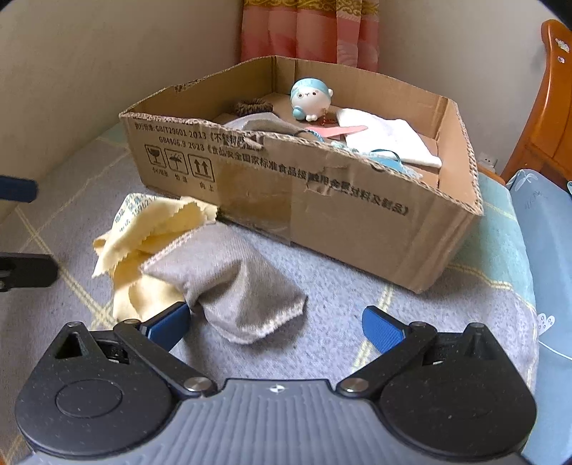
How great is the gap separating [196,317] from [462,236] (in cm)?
15.4

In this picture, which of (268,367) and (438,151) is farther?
(438,151)

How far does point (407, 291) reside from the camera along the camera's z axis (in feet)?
0.525

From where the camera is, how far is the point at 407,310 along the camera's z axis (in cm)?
15.2

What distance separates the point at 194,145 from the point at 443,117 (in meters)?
0.297

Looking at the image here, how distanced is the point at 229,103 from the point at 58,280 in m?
0.262

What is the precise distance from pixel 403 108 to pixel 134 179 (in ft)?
1.072

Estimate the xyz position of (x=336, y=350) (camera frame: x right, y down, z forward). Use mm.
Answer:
(34, 59, 141)

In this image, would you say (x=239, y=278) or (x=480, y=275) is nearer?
(x=239, y=278)

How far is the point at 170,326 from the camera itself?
0.357ft

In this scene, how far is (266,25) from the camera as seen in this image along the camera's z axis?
479mm

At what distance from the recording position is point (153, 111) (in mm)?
195

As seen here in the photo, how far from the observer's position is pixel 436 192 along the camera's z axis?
0.337 ft

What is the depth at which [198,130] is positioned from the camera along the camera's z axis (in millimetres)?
144

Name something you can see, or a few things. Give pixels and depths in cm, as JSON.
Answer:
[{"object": "brown scrunchie", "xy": [250, 105], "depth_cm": 26.4}, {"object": "grey cloth", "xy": [257, 123], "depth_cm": 21.0}, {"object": "blue-white plush toy", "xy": [309, 96], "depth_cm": 25.4}, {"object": "yellow cloth", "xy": [150, 228], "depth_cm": 16.4}, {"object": "cardboard box", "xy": [321, 203], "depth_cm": 14.2}, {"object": "white cloth", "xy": [386, 136], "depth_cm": 23.9}]

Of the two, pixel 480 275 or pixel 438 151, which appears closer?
pixel 480 275

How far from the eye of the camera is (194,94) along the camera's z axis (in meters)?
0.228

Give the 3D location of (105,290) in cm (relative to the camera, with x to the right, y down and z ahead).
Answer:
(-12.1, 3.2, 15.7)
